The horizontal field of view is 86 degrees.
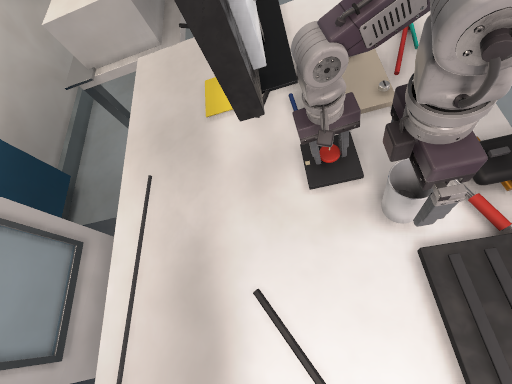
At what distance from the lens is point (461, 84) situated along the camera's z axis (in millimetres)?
207

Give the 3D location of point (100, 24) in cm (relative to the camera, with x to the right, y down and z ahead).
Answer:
(-68.8, -74.1, 121.9)

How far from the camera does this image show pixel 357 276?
528 mm

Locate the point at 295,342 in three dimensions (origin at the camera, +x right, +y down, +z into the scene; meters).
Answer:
(0.073, 0.279, 0.511)

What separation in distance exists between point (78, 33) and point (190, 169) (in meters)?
1.026

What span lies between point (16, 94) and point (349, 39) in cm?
223.6

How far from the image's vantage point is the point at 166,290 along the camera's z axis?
631 millimetres

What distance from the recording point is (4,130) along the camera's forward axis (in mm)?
1657

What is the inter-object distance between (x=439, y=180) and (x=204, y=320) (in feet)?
1.658

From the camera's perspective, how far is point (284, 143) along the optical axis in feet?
2.299

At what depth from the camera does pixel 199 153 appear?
77.0 cm

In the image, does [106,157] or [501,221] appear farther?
[106,157]

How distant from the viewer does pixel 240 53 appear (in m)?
0.392

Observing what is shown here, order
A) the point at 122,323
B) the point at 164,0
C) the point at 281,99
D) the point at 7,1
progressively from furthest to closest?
the point at 7,1
the point at 164,0
the point at 281,99
the point at 122,323

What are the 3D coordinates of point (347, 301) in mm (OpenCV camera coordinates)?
(172, 205, 516)

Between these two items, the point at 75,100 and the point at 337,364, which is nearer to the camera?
the point at 337,364

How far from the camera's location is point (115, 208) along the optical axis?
1794 millimetres

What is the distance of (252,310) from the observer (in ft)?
1.834

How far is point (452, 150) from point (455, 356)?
0.376m

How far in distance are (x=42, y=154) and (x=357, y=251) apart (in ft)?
7.005

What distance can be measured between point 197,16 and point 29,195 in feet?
5.842

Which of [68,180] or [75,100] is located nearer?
[68,180]

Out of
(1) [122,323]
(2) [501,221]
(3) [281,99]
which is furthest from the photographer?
(3) [281,99]
